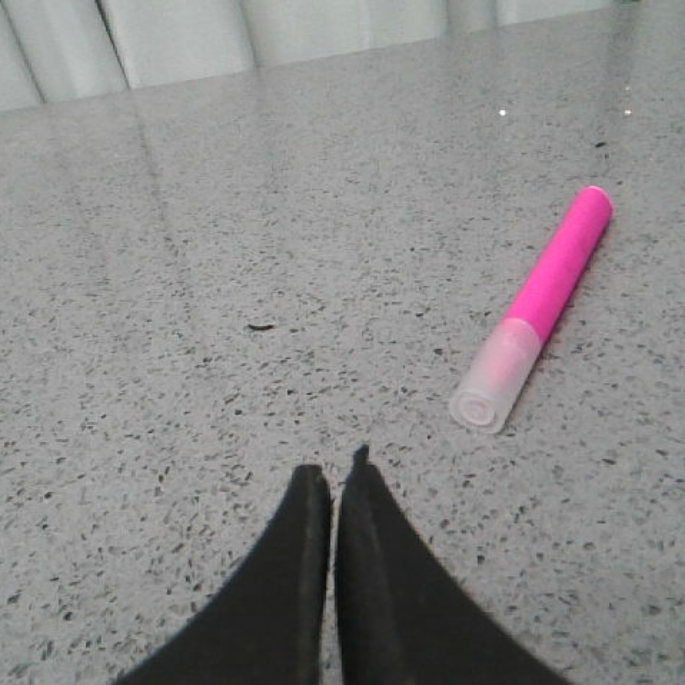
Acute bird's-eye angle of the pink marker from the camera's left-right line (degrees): 57
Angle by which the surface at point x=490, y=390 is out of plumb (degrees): 78
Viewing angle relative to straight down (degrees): 55
